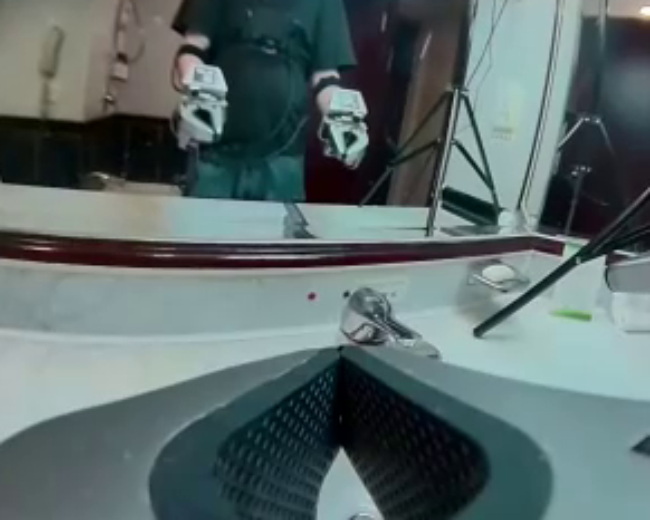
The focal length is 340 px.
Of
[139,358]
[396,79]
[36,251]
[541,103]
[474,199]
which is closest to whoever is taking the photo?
[36,251]

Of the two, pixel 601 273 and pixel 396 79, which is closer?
pixel 601 273

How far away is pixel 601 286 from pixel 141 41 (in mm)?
2351

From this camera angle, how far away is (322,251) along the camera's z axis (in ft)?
1.437

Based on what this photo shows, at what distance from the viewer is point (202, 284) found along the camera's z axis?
0.396 metres

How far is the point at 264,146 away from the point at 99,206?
0.463m

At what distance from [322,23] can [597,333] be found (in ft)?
3.329

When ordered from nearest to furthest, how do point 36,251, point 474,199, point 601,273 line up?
point 36,251 → point 601,273 → point 474,199

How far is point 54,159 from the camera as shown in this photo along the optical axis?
135.0 cm

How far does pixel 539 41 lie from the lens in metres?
0.769

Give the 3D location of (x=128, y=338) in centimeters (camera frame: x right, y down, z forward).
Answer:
(-23.8, 10.4, 39.1)

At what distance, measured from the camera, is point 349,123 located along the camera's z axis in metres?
0.706

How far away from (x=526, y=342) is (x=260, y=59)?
0.882 meters

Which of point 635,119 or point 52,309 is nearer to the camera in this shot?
point 52,309

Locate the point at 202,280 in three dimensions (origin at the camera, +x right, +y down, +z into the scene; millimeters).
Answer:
(-144, 27, 393)

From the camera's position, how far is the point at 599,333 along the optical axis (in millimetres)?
543

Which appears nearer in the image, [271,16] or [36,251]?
[36,251]

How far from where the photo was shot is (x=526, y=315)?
1.945 ft

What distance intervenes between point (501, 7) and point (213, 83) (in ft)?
3.232

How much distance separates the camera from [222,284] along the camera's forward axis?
40.6 cm

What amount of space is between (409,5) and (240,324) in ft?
6.182

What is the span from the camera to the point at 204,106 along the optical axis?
632 millimetres

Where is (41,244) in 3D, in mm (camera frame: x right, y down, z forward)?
(-308, -1, 311)
